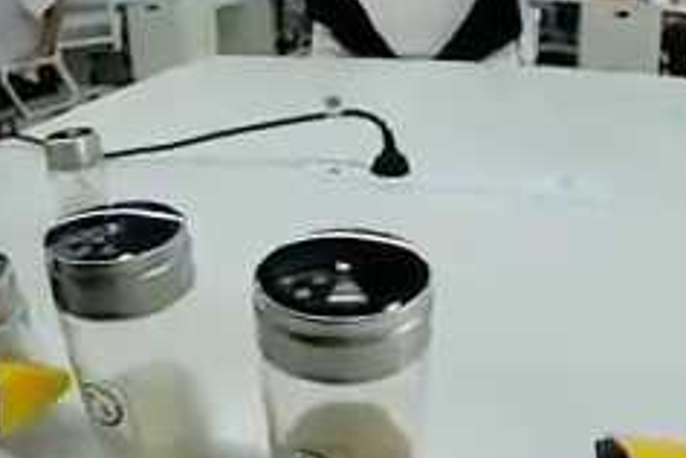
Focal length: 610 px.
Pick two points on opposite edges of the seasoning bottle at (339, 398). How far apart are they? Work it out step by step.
Real size ≈ 4.7 cm
Edges: (264, 398), (421, 398)
Apparent size = 421 - 264 = 157 px
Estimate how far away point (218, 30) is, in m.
3.836
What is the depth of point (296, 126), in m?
0.743
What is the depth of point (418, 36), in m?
1.271
